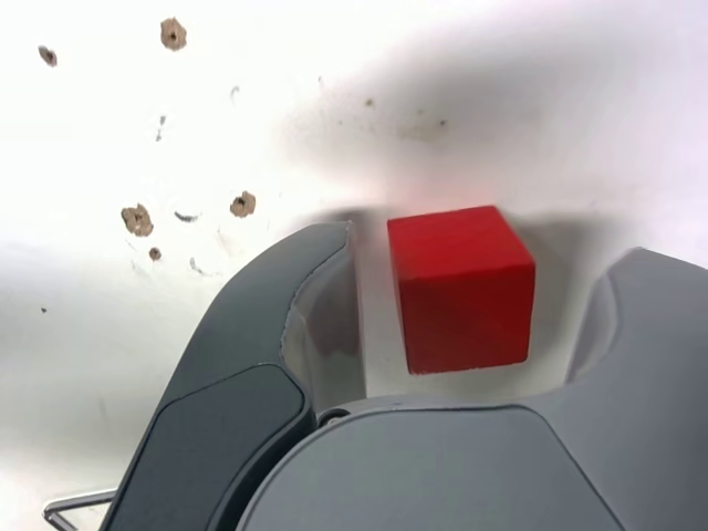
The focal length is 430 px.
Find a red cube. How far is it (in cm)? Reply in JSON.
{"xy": [464, 290], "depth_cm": 12.5}
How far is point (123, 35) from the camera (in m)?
0.12
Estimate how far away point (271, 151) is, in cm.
14.3
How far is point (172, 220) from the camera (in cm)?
15.6
